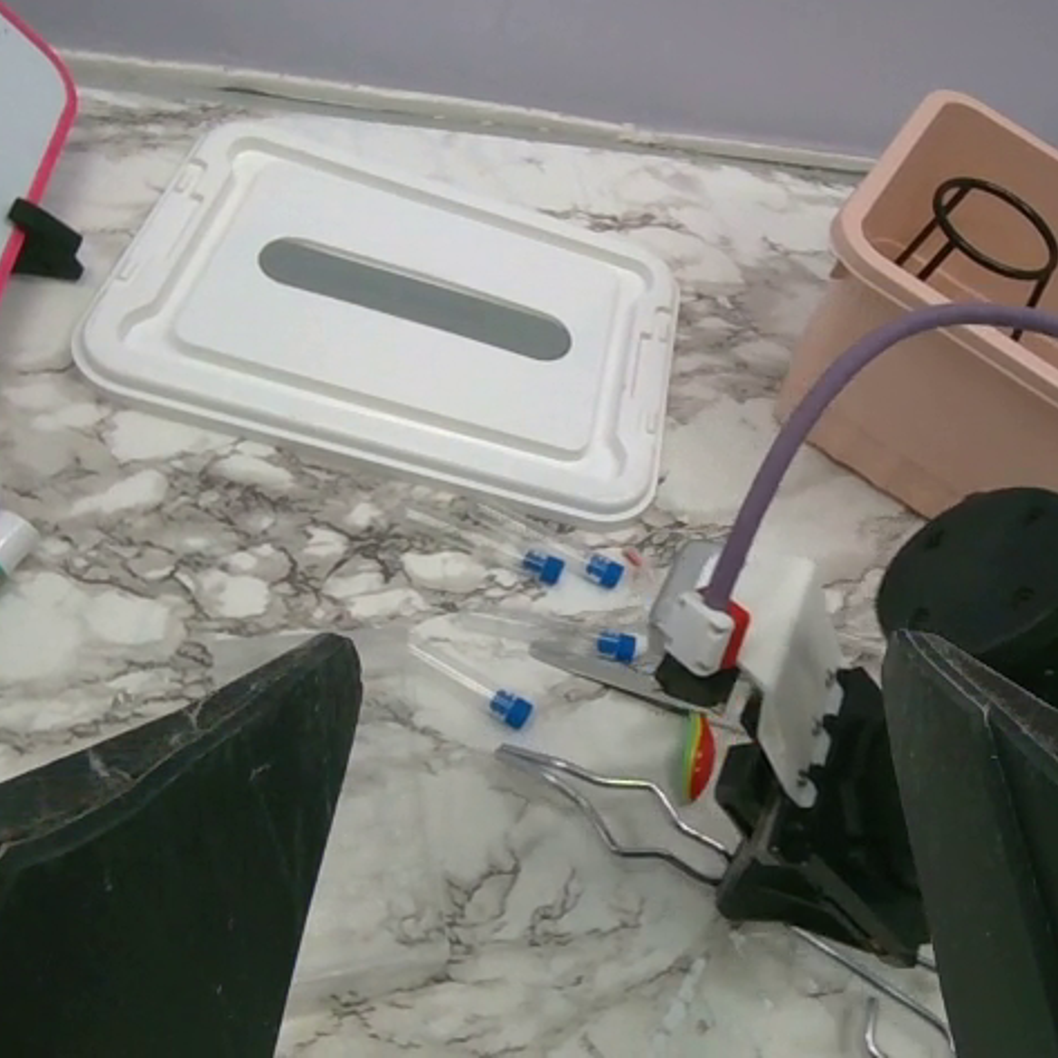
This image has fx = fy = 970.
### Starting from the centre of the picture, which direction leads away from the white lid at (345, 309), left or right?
right

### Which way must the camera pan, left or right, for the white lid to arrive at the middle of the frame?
left

